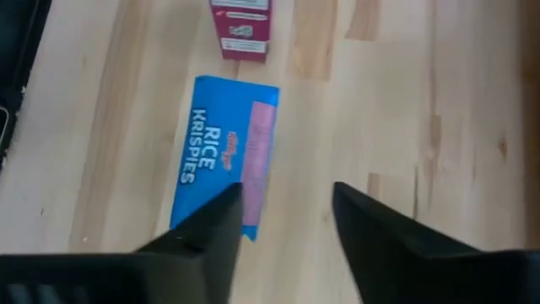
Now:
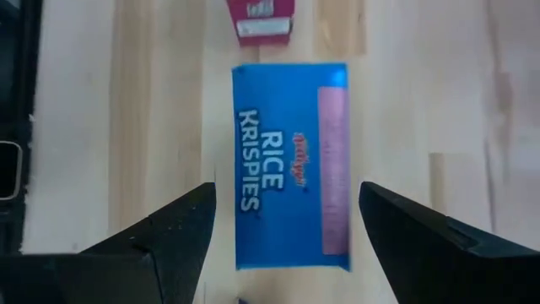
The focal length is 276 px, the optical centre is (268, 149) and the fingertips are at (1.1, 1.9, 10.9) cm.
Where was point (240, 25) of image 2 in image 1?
[224, 41]
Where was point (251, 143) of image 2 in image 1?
[197, 133]
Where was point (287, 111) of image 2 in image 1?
[228, 115]
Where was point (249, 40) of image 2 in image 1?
[231, 53]
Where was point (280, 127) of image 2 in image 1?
[220, 125]
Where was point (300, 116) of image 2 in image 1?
[236, 119]
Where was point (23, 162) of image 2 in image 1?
[7, 126]
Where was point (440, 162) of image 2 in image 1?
[376, 180]
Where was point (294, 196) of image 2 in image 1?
[220, 176]
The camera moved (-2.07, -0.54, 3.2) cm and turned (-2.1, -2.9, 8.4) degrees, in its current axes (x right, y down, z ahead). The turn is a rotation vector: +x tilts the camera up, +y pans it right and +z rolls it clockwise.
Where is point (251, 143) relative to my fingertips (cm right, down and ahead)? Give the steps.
In image 1: (197, 133)
Lens distortion: small
Corrected for the turn = (197, 133) rotated by (2.1, 2.9, -8.4) degrees = (209, 133)
Shift in x = 209 - 251 = -42 px
Pixels from centre = 209 - 268 = -59 px
Depth = (focal length * move right - pixels from centre * move ahead) / shift = (276 * (-2.07) - (-59) * 3.2) / (-42) = (-571.32 - (-188.8)) / (-42) = -382.52 / (-42) = 9.1 cm
Right of the camera = (x - centre x) * depth / focal length = (251 - 268) * 9.1 / 276 = -0.6 cm
Down from the camera = (y - centre y) * depth / focal length = (143 - 149) * 9.1 / 276 = -0.2 cm
Offset = (right, down, depth) - fingertips = (-0.6, -0.2, 9.1) - (1.1, 1.9, 10.9) = (-1.7, -2.1, -1.8) cm
Between the fingers? no
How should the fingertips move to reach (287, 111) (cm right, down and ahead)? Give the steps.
In image 1: (228, 115)
Lens distortion: small
Corrected for the turn = (228, 115) rotated by (2.1, 2.9, -8.4) degrees = (237, 110)
Shift in x = 237 - 287 = -50 px
Pixels from centre = 237 - 268 = -31 px
Depth = (focal length * move right - pixels from centre * move ahead) / shift = (276 * (-2.07) - (-31) * 3.2) / (-50) = (-571.32 - (-99.2)) / (-50) = -472.12 / (-50) = 9.4 cm
Right of the camera = (x - centre x) * depth / focal length = (287 - 268) * 9.4 / 276 = 0.6 cm
Down from the camera = (y - centre y) * depth / focal length = (111 - 149) * 9.4 / 276 = -1.3 cm
Offset = (right, down, depth) - fingertips = (0.6, -1.3, 9.4) - (1.1, 1.9, 10.9) = (-0.5, -3.2, -1.5) cm
Between the fingers? no
